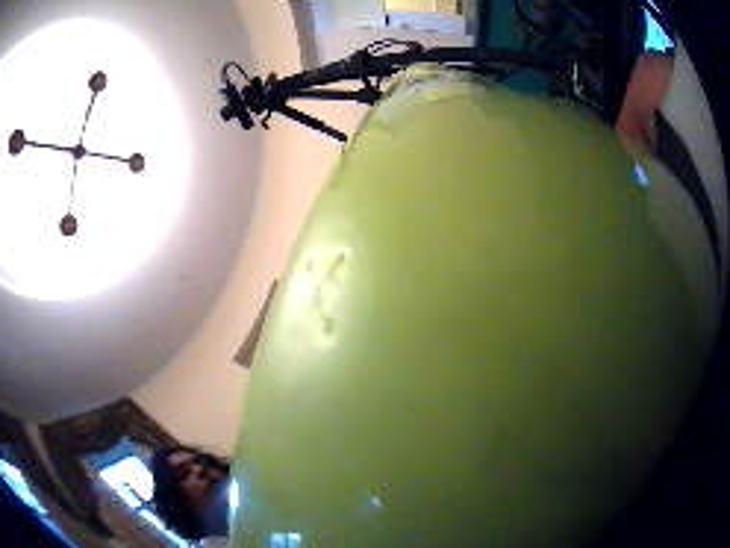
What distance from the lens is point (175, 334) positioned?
316.2 centimetres

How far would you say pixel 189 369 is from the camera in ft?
9.743

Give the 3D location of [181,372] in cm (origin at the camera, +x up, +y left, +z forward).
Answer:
(-175.5, 286.4, 286.2)

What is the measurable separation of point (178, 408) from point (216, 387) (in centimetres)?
67.9

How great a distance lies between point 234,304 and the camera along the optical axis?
4262 mm

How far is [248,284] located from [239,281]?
213 mm

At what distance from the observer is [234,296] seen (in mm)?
4375

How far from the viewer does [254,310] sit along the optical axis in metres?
4.191

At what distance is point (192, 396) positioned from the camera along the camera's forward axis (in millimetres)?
2624

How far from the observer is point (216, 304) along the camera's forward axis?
164.68 inches

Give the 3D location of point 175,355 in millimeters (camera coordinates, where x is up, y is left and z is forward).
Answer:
(-1598, 3234, 3119)

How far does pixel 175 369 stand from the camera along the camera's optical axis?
2856mm

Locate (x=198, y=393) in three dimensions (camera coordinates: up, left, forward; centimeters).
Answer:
(-191.7, 237.6, 269.8)

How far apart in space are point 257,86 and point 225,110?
101mm

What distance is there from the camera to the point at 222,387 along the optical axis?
2930 mm
